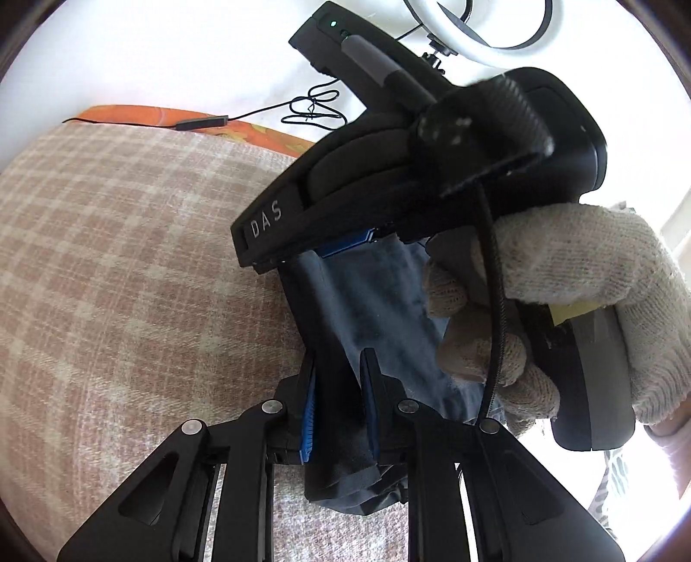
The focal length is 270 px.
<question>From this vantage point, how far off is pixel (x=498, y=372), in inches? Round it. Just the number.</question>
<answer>3</answer>
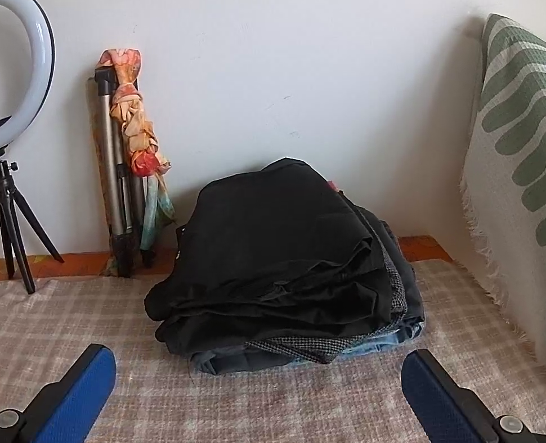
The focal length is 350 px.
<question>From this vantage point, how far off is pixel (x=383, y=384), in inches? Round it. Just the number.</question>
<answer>13</answer>
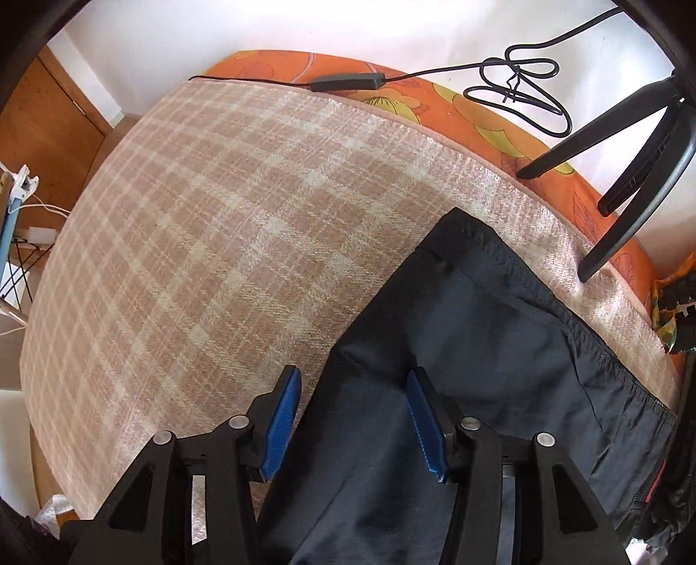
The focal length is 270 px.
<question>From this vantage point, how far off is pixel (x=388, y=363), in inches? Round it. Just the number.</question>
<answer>5</answer>
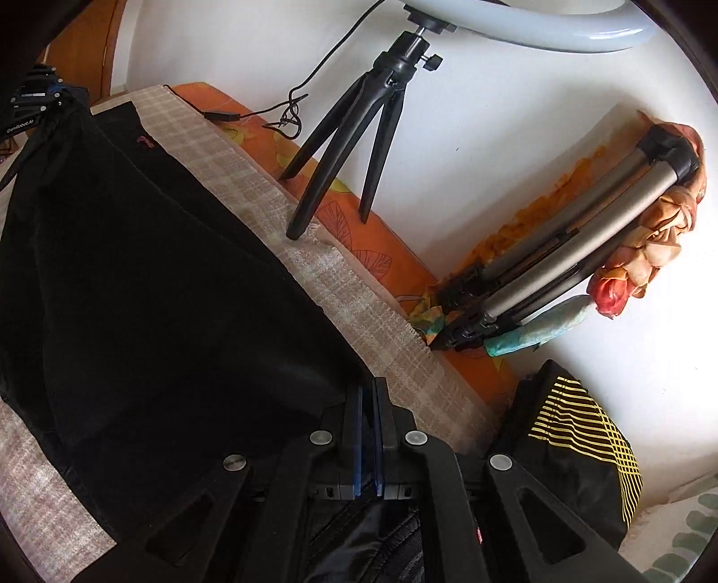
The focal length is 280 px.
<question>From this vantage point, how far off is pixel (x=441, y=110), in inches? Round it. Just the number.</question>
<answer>8</answer>
